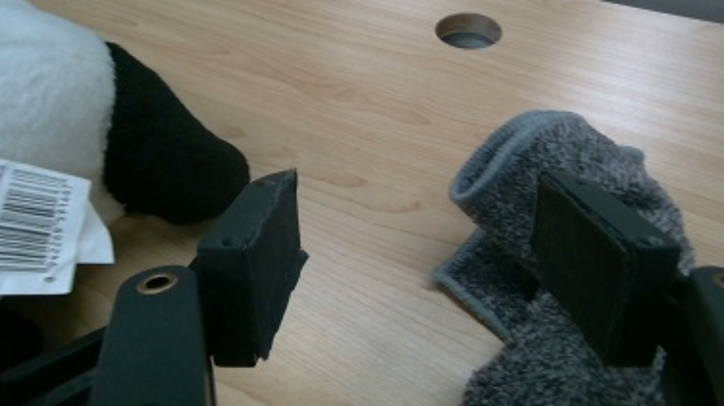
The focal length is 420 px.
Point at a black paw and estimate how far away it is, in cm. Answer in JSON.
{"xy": [162, 154], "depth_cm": 17.8}
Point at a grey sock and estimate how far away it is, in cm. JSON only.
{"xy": [509, 189], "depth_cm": 14.8}
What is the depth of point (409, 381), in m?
0.162
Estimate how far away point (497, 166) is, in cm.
14.8
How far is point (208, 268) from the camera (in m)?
0.068
